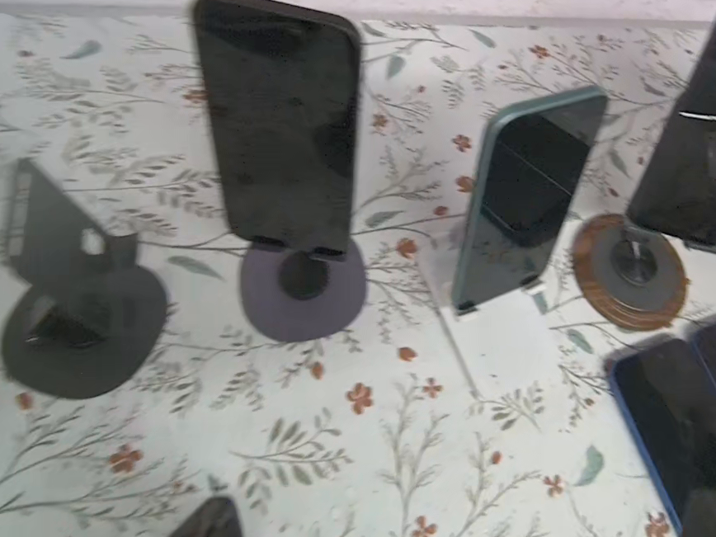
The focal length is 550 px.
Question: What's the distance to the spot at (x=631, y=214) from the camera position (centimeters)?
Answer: 34.2 centimeters

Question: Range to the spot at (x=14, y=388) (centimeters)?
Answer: 35.8 centimeters

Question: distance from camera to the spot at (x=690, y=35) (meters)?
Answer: 0.537 meters

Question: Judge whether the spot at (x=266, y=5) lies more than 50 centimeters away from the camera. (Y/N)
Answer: N

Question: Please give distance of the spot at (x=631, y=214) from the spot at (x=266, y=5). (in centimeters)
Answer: 25.6 centimeters

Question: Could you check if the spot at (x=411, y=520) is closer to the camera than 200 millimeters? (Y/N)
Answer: N

